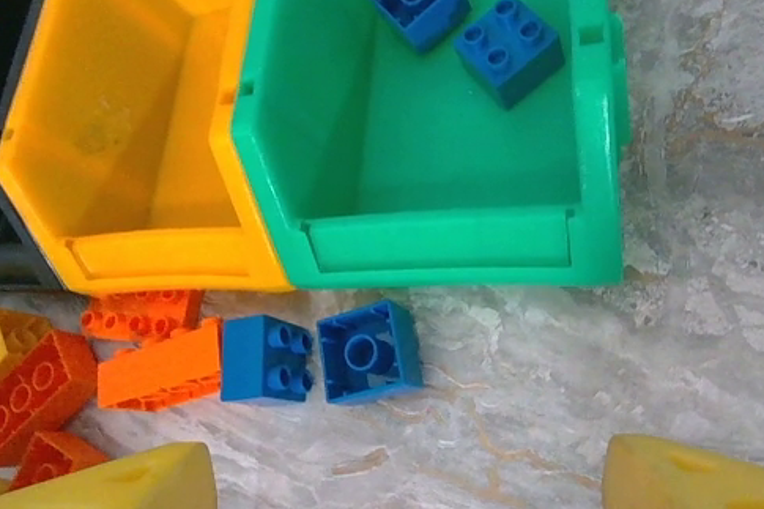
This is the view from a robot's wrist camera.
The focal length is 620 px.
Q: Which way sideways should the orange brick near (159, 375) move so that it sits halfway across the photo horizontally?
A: Right.
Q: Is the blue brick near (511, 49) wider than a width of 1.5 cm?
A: Yes.
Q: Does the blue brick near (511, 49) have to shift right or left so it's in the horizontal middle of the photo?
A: Left.
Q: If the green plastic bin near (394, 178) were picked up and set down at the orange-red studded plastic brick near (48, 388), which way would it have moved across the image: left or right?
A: Left.
